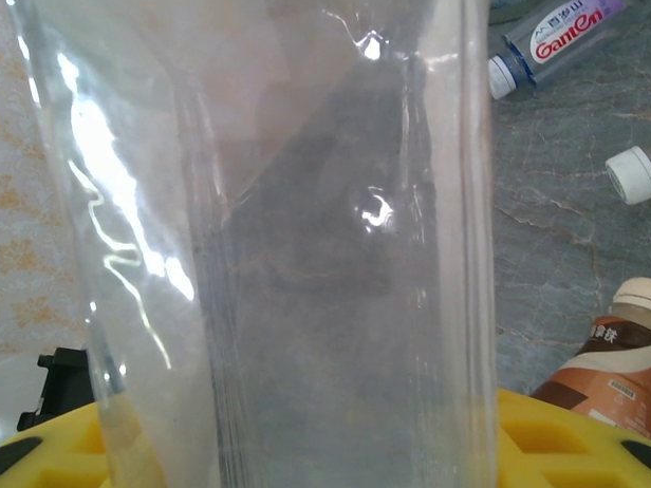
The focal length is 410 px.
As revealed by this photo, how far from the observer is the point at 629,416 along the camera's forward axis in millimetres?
178

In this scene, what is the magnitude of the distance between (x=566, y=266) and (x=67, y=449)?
282 mm

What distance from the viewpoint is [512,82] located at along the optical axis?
1.086 ft

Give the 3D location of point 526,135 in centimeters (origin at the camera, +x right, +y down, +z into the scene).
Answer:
(16.4, -8.8, 33.1)

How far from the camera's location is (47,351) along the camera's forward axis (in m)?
0.635

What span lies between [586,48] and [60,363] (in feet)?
1.548

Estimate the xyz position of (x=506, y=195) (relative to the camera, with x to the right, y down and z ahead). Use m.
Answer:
(0.140, -0.037, 0.317)

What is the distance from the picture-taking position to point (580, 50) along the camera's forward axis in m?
0.308

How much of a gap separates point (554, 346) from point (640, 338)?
0.058m

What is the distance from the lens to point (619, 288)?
221 millimetres

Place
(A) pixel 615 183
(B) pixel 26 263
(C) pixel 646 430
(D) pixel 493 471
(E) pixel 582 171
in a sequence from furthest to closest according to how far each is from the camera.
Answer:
1. (B) pixel 26 263
2. (E) pixel 582 171
3. (A) pixel 615 183
4. (C) pixel 646 430
5. (D) pixel 493 471

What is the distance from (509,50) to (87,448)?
37.1 cm

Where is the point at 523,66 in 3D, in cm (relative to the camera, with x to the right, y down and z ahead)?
(15.6, -14.0, 31.9)

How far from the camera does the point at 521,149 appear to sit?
328 mm

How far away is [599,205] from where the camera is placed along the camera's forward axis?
0.270 metres

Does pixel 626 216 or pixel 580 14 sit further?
pixel 580 14

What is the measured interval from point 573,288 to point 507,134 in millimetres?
148

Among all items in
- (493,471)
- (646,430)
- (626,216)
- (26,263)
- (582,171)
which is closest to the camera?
(493,471)

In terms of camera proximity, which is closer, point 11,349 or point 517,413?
point 517,413

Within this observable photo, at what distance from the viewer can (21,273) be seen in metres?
0.567

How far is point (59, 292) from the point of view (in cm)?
60.8

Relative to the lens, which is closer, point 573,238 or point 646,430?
point 646,430

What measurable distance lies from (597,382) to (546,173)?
0.554ft
